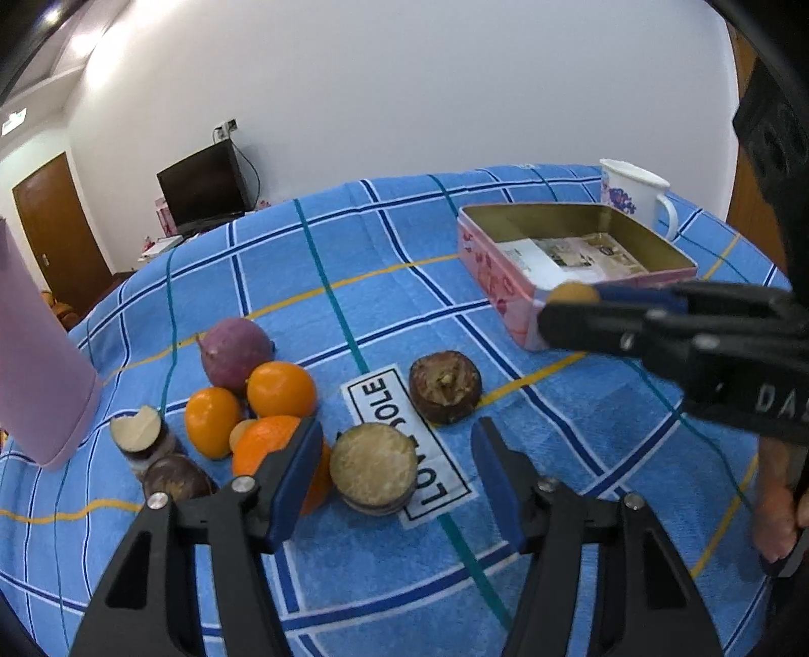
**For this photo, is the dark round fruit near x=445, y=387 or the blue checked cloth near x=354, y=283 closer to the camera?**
dark round fruit

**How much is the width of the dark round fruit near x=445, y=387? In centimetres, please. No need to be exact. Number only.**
4

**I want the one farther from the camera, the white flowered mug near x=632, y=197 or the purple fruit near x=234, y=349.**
white flowered mug

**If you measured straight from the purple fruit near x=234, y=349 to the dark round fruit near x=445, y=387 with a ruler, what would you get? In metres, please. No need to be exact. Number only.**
0.12

